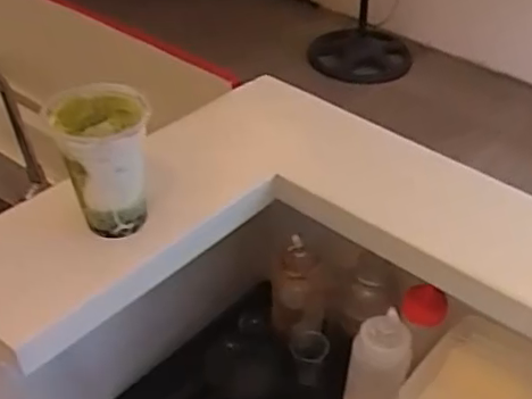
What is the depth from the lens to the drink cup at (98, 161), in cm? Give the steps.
Edges: (78, 87), (136, 231)
True size across the line of sight ≈ 14.3 cm
Size in pixels = √((136 − 78)² + (231 − 87)²) = 155 px
Focal length ≈ 660 px
Distance = focal length × true size ÷ size in pixels = 660 × 14.3 ÷ 155 = 60.9 cm
